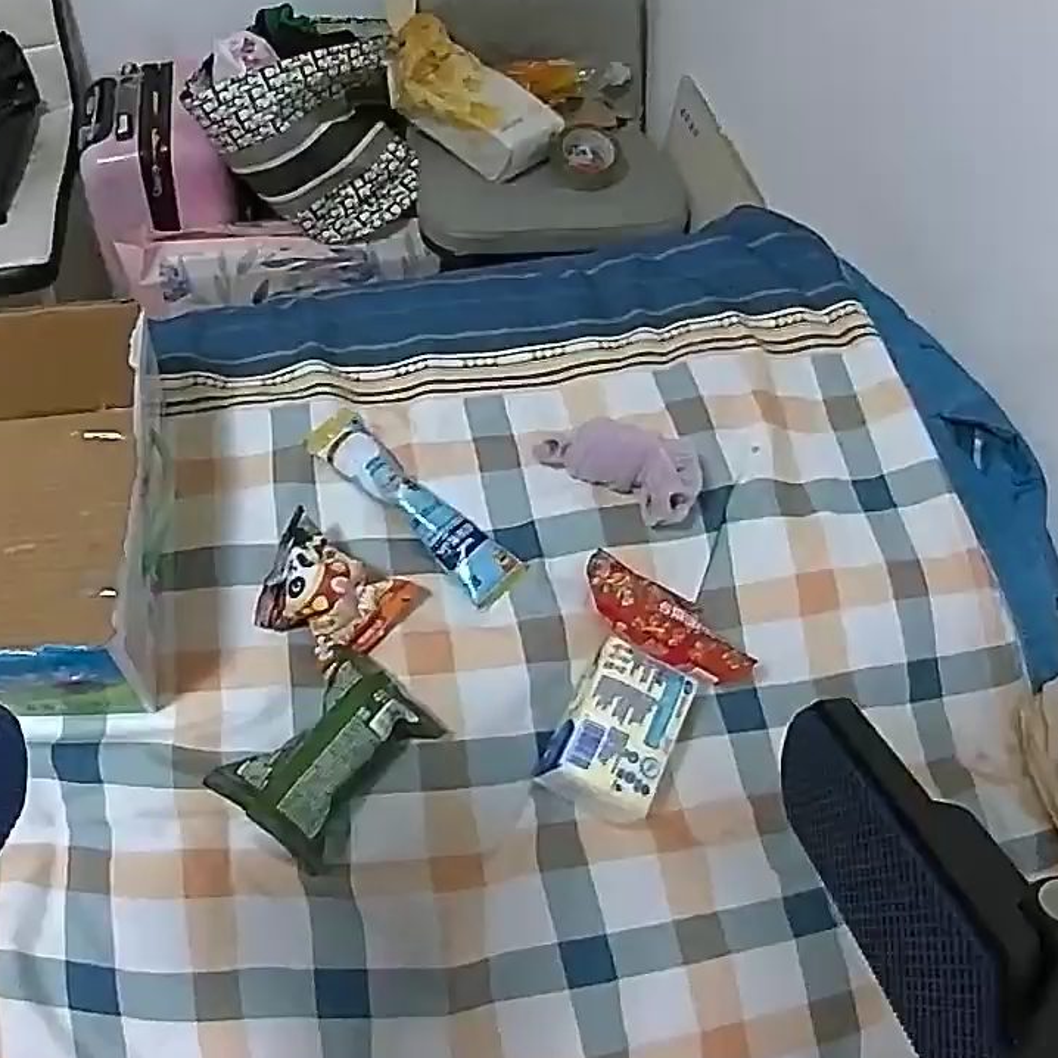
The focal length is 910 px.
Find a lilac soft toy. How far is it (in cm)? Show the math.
Pixel: (618, 457)
Edge pixels: (574, 433), (696, 501)
Apparent size = √((696 − 574)² + (501 − 433)²) = 140 px
Actual size ≈ 10.0 cm
Depth = focal length × actual size / apparent size = 910 × 10.0 / 140 = 65.0 cm
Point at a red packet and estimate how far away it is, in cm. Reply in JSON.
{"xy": [650, 616], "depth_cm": 53.6}
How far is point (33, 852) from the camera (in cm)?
48.0
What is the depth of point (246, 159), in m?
1.292
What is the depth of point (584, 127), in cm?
135.3
